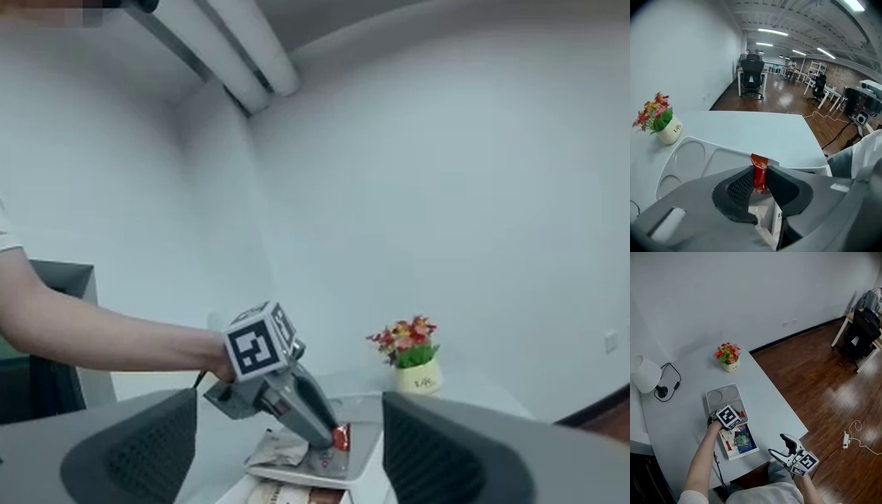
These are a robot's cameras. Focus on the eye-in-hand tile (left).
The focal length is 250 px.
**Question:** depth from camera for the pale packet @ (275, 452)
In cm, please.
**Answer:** 30.5

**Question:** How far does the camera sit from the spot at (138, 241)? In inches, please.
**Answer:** 34.5

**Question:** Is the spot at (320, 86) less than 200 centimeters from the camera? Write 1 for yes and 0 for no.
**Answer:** 1

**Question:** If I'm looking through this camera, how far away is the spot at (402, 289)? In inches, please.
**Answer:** 45.8

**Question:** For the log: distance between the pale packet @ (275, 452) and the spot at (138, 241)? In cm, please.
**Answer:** 95.1

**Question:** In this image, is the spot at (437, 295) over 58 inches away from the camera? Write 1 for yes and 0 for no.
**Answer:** 0

